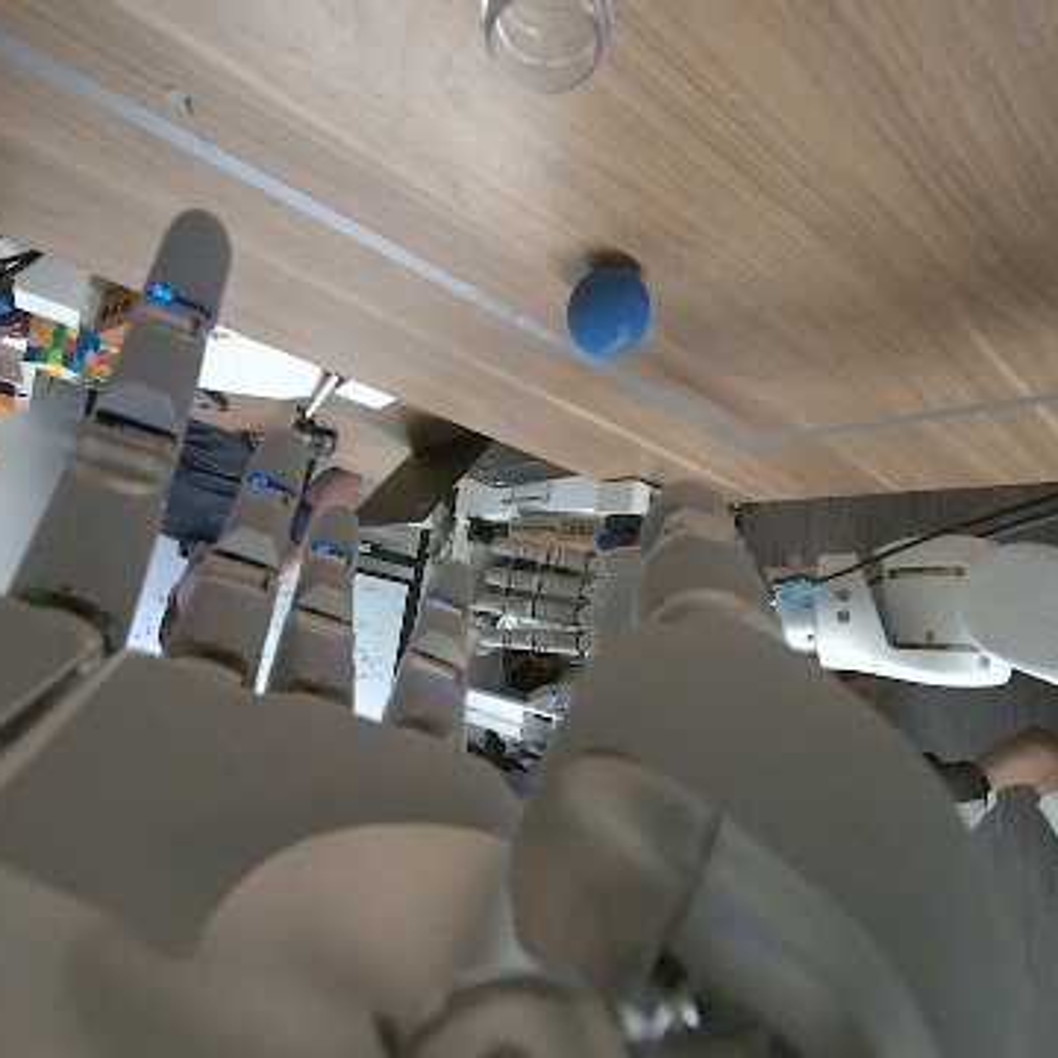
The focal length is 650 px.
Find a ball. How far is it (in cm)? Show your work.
Pixel: (612, 292)
Opposite edges: (568, 311), (648, 311)
Size in the image = 648 - 568 = 80 px
True size: about 5.2 cm
Distance = focal length * true size / size in the image = 650 * 5.2 / 80 = 42.2 cm
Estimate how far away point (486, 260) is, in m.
0.467
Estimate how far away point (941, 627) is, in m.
0.405
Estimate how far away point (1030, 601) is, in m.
0.369
